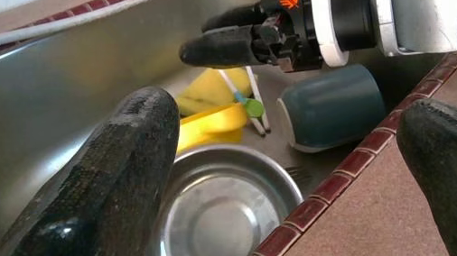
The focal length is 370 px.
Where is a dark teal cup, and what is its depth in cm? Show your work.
Pixel: (333, 105)
Edges: (289, 122), (380, 93)
Span in pixels = sqrt((380 - 289)^2 + (122 - 93)^2) = 96 px
True span ≈ 9.5 cm
Distance = focal length * true span / span in pixels = 370 * 9.5 / 96 = 36.6 cm
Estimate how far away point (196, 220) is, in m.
0.32
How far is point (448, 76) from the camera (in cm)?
23.3
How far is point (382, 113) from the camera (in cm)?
36.2
